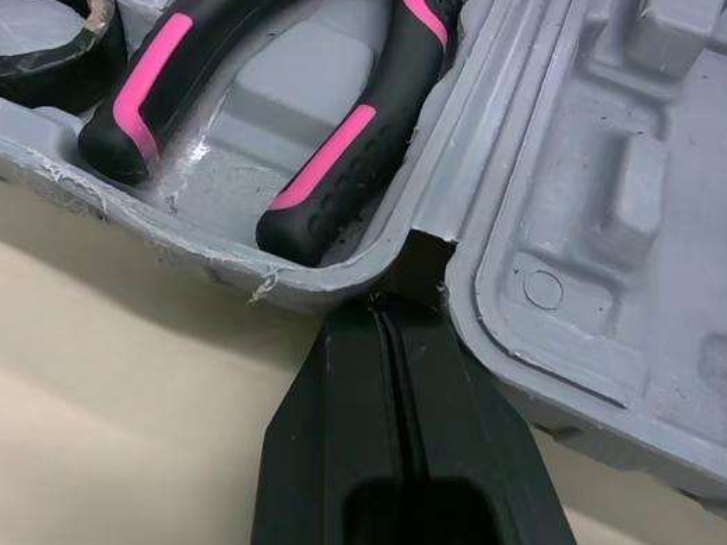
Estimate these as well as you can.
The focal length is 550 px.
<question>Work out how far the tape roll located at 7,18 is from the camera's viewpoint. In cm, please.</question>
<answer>10.8 cm</answer>
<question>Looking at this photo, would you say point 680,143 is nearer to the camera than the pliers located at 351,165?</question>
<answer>no</answer>
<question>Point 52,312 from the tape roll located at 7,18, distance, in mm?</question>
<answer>63 mm</answer>
